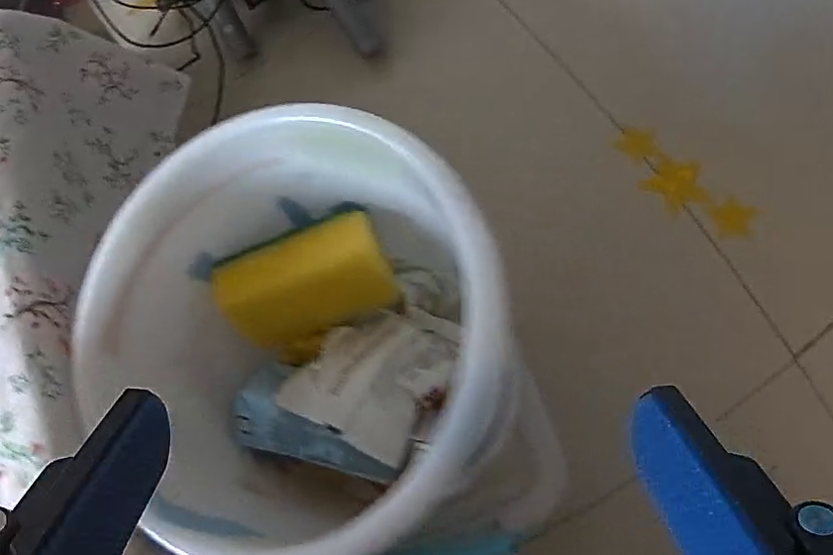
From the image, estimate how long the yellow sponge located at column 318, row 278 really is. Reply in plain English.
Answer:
0.088 m.
